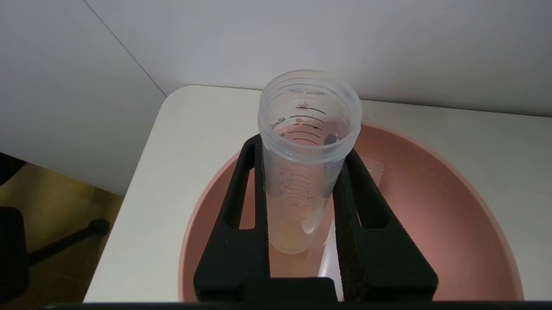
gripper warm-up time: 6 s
Can you tell how far point (x=456, y=268) is from the camera? Answer in a sentence. -> Point (x=456, y=268) lies at roughly 14.0 centimeters from the camera.
closer one? point (x=412, y=206) / point (x=359, y=265)
Answer in a sentence. -> Measured from the camera, the closer of point (x=412, y=206) and point (x=359, y=265) is point (x=359, y=265).
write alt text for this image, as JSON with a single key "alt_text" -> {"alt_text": "A black gripper holds a clear plastic cup with measurement markings above a round pink container on a white table."}
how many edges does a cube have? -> 12 edges
Judge whether point (x=295, y=256) lies more than 40 centimeters away from the camera. -> no
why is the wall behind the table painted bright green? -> It isn't green; the wall is a plain whitish grey.
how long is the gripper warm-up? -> 6 seconds
Compare the depth of the pink bowl @ (x=453, y=193) and point (x=404, y=187). Which is farther? Answer in a sentence. -> Between the pink bowl @ (x=453, y=193) and point (x=404, y=187), the object deeper in the scene is point (x=404, y=187).
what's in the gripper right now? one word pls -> Cup
